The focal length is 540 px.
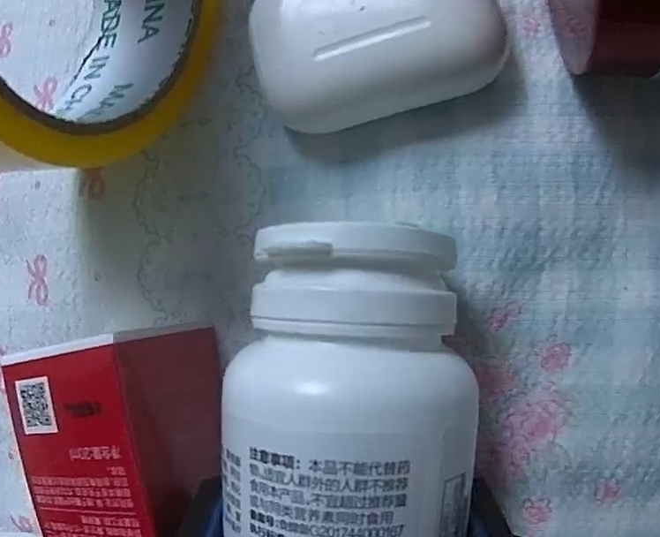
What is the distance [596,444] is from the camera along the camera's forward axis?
103 millimetres

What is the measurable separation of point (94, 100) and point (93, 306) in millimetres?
58

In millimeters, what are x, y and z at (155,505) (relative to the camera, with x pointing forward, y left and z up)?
(98, 36, -47)

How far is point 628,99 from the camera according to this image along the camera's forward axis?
105 millimetres

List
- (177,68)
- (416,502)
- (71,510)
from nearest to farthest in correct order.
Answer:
1. (416,502)
2. (71,510)
3. (177,68)

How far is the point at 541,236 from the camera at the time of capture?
11.0 cm

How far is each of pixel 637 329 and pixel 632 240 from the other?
0.019 metres

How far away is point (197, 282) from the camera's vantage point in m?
0.134

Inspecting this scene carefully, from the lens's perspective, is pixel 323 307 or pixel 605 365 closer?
pixel 323 307

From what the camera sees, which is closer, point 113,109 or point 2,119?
point 2,119

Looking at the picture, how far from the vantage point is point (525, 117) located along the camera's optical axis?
0.112m

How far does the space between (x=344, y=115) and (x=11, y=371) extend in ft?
0.309

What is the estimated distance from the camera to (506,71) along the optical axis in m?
0.113

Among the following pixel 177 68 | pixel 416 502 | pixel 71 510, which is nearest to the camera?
pixel 416 502

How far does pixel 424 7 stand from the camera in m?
0.104

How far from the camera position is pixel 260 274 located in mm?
129

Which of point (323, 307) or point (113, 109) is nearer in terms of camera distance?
point (323, 307)

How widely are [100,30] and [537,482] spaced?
0.567 feet

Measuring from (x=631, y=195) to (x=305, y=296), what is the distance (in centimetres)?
7.5

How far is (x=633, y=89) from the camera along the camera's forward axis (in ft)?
0.342

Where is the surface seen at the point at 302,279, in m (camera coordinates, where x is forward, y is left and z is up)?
(0.086, 0.004, -0.002)

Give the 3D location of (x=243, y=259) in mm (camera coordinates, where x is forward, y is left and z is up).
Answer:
(130, 21, 2)
